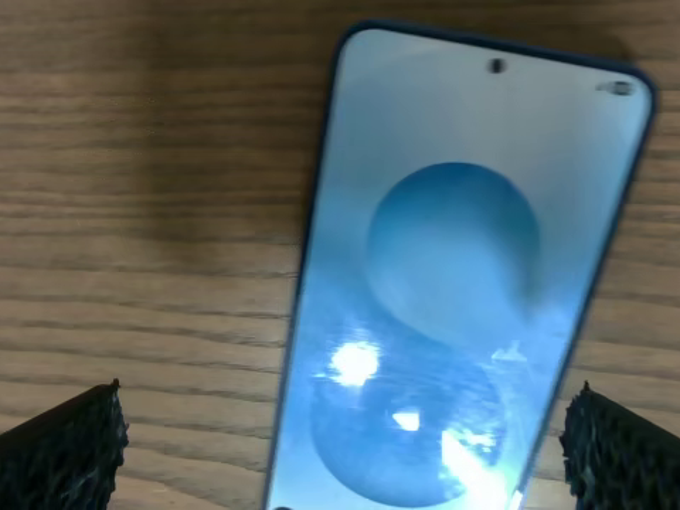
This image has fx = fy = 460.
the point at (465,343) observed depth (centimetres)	12.2
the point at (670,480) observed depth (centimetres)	6.7
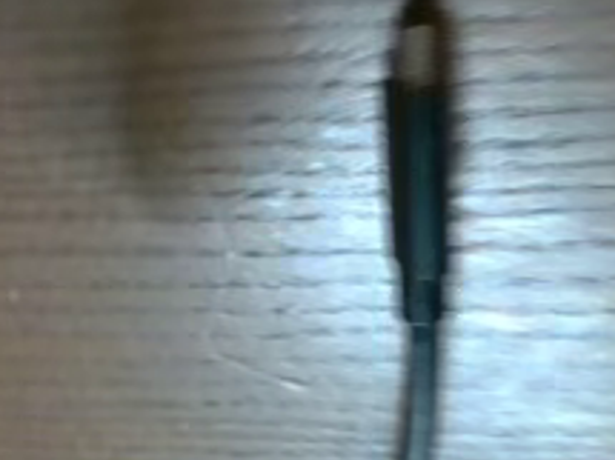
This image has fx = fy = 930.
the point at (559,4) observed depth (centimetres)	10.5
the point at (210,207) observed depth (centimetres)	12.7
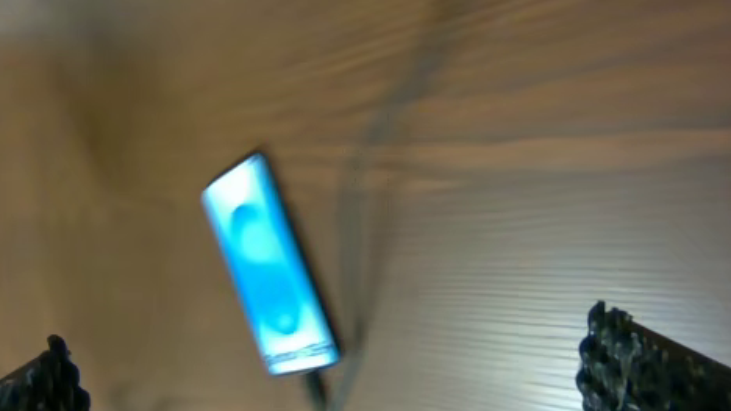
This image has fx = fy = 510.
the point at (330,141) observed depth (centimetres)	32.6
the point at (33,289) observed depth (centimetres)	66.5
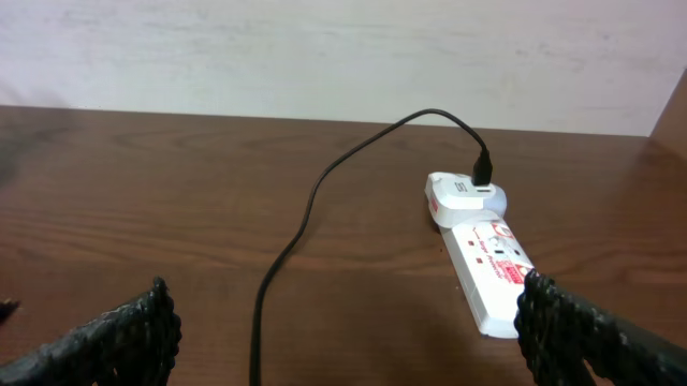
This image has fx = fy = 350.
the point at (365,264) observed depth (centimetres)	32.4
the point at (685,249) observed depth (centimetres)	36.4
